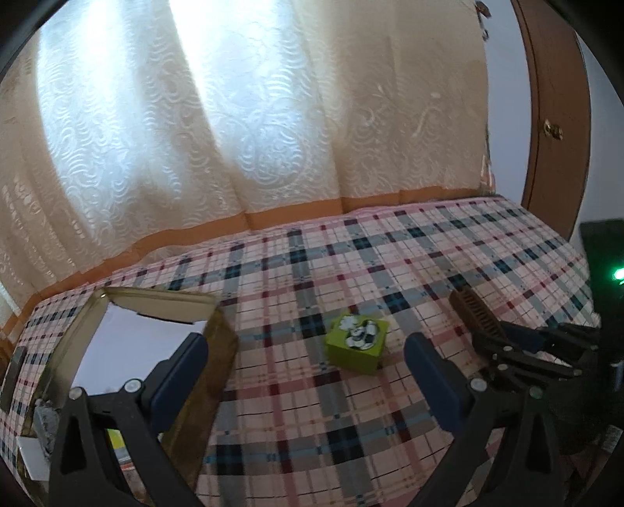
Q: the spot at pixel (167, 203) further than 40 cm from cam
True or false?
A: False.
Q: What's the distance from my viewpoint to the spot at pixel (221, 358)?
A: Roughly 6.6 in.
